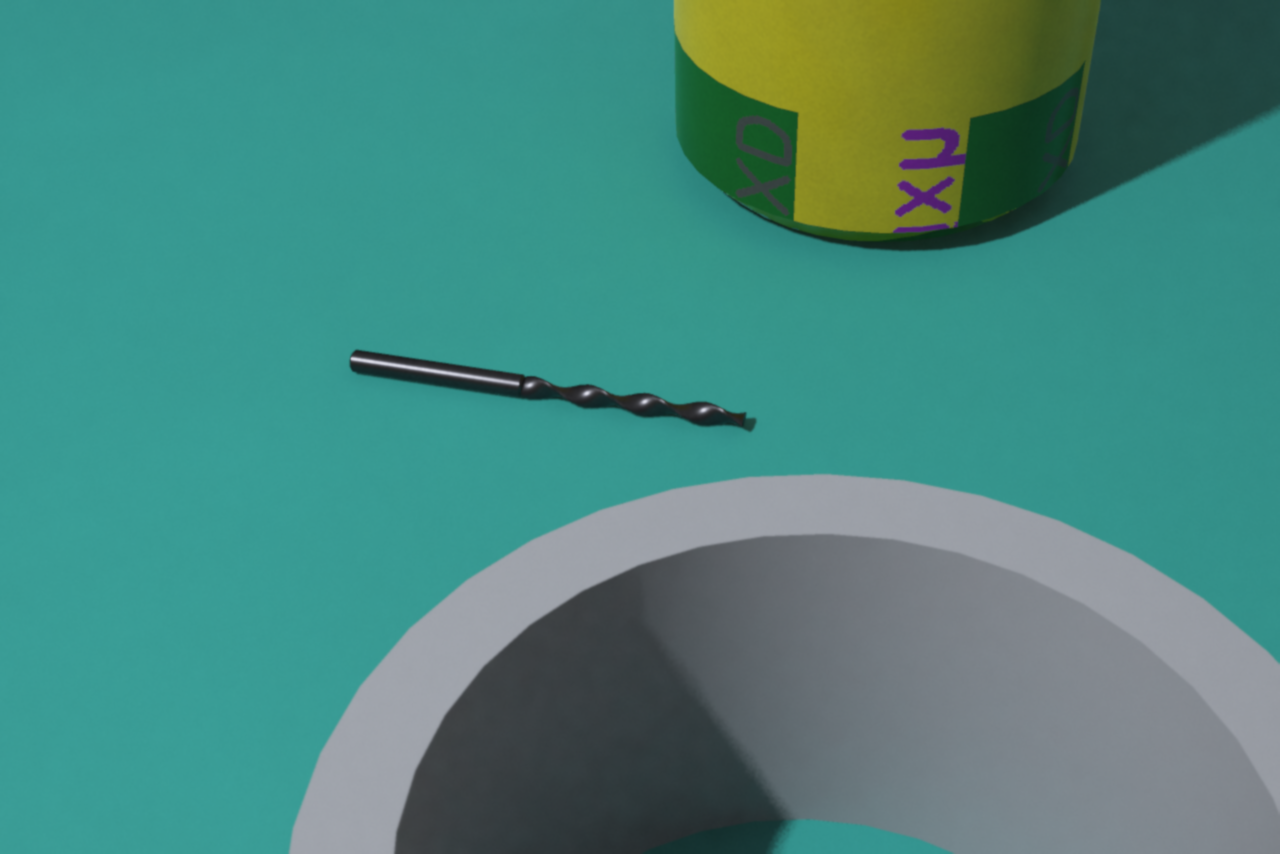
Question: how far away is the surface at (613,750) from the surface at (1269,645)
[A] 9.4 centimetres [B] 17.8 centimetres
Answer: A

Question: Is it more than 10 centimetres from the camera to the surface at (396,627)?
[A] No [B] Yes
Answer: B

Question: What distance separates the surface at (918,84) from the surface at (396,627)?
[A] 29.1 centimetres [B] 18.7 centimetres [C] 7.7 centimetres [D] 12.0 centimetres
Answer: D

